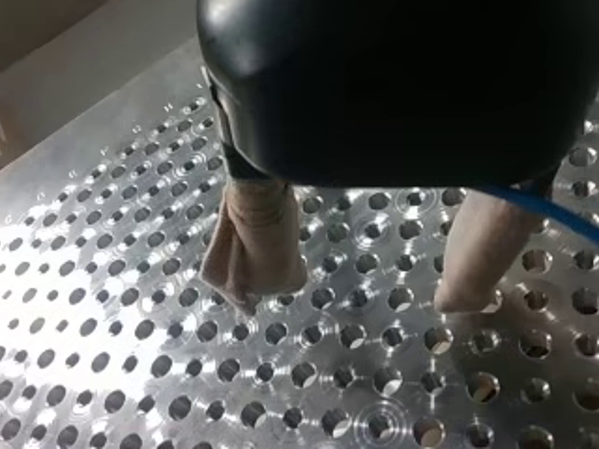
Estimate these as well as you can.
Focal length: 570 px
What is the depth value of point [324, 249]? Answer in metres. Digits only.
0.210
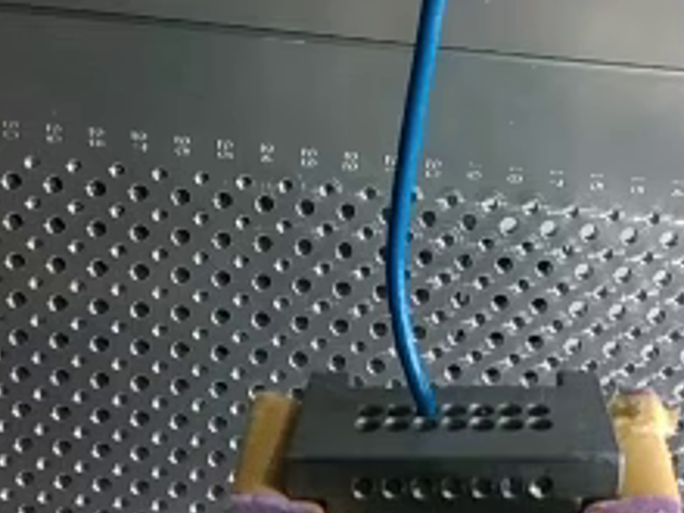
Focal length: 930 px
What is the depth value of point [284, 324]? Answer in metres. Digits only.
0.480
